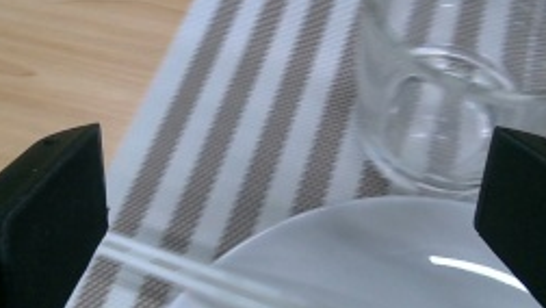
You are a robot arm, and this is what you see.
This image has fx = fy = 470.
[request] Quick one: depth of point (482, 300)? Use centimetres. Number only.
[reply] 16.2
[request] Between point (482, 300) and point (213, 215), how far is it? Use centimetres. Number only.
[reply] 10.1
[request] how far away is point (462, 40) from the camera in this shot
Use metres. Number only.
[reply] 0.217
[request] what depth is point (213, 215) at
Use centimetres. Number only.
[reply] 19.2
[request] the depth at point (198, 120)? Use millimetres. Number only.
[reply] 211
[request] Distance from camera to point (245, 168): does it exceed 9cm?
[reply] Yes.
